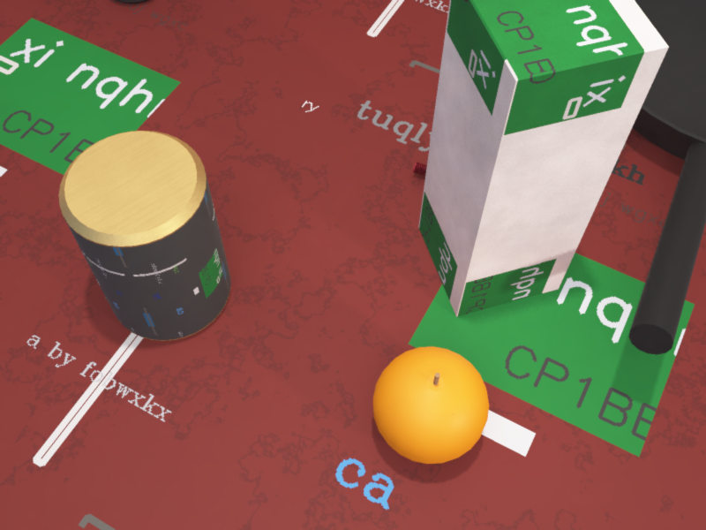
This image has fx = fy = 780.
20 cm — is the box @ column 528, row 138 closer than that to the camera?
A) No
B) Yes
A
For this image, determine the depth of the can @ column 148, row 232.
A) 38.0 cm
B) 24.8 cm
A
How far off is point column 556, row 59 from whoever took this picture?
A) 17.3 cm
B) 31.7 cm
B
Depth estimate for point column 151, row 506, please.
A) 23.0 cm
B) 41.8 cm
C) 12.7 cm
B
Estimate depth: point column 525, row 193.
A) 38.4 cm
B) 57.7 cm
A
